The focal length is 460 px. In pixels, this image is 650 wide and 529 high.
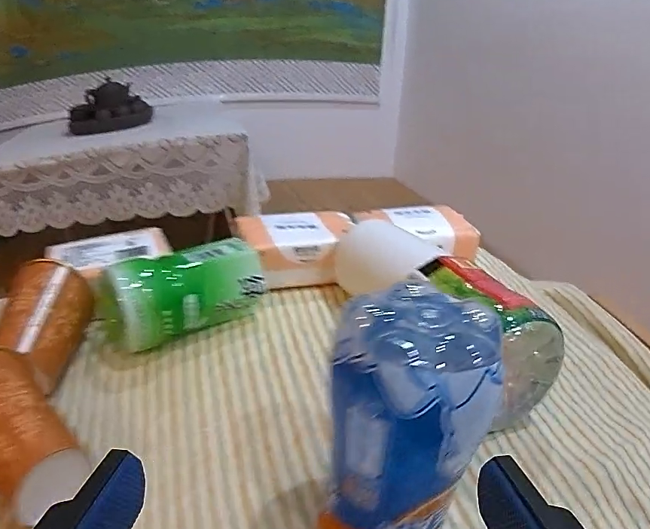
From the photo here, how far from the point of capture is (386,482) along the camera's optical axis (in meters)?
0.155

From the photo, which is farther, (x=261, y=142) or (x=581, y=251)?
(x=261, y=142)

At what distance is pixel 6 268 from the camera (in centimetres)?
112.3

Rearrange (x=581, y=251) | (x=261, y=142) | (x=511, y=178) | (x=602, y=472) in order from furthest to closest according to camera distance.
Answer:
(x=261, y=142)
(x=511, y=178)
(x=581, y=251)
(x=602, y=472)

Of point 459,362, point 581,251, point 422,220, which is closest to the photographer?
point 459,362

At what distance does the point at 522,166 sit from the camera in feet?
3.944

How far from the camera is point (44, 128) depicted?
125.7 cm

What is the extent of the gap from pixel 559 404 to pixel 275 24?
1.623 m

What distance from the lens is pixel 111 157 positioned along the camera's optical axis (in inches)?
36.74

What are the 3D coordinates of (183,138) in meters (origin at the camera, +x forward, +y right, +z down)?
(0.976, -0.310, -0.287)

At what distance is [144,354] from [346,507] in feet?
0.685

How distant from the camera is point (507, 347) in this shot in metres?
0.238

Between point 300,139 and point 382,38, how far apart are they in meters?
0.526

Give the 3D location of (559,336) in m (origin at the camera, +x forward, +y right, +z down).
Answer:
(0.254, 0.143, 0.040)

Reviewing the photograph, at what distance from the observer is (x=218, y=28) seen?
1.486m

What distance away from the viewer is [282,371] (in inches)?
12.52

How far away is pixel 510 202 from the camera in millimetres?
1271

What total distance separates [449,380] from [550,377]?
0.170 m

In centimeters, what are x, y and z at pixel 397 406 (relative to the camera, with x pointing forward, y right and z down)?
(13.8, 2.3, 4.4)

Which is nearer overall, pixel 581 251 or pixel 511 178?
pixel 581 251

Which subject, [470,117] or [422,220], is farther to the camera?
[470,117]

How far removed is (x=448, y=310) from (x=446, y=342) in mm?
18

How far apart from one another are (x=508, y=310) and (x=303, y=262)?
0.203m
